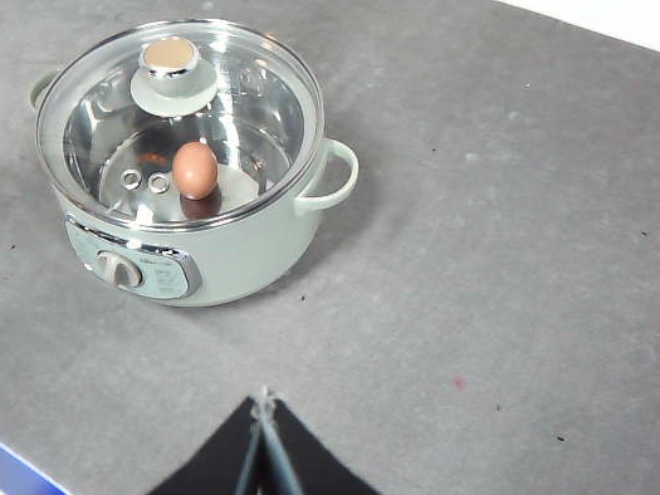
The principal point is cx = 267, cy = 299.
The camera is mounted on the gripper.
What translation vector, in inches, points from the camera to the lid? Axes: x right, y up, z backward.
[-0.8, 7.1, -20.8]
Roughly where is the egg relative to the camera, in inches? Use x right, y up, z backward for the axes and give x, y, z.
[-2.5, 4.5, -19.7]
